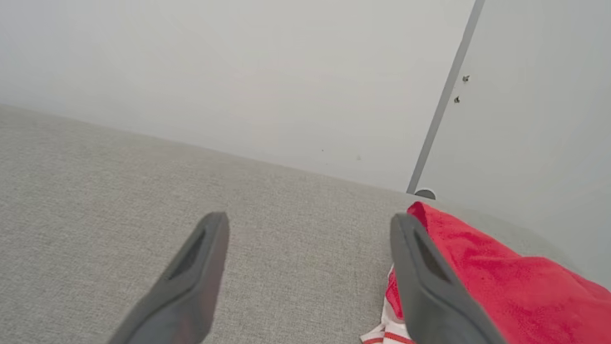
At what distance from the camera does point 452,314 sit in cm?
7.9

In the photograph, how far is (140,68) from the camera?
25.93 inches

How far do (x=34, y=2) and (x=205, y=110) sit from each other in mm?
312

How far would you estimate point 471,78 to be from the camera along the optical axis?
700mm

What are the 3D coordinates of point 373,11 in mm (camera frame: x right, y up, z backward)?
(102, 240, -598)

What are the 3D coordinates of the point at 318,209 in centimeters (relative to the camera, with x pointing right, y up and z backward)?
(1.3, -3.8, -41.5)

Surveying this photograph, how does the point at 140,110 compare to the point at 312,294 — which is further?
the point at 140,110

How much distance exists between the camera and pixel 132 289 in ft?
0.92

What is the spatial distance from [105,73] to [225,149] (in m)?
0.23

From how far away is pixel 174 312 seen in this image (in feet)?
0.25

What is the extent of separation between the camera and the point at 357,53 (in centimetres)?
62.9

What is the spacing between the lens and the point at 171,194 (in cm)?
38.5

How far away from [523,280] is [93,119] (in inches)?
26.86

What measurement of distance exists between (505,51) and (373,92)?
23.7cm

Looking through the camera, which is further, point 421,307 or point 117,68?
point 117,68

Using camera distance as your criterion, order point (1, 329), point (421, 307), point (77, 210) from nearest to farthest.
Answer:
point (421, 307), point (1, 329), point (77, 210)

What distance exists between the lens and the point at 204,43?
63.5cm

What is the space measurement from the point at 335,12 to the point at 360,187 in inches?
11.07

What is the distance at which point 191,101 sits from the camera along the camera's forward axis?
681 millimetres

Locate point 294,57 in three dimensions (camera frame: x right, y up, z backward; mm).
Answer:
(-17, 181, -637)

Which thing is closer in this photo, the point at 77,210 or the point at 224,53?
the point at 77,210

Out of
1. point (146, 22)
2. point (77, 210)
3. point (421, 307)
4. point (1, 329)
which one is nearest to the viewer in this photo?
point (421, 307)

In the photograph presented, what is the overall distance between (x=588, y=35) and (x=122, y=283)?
2.485ft
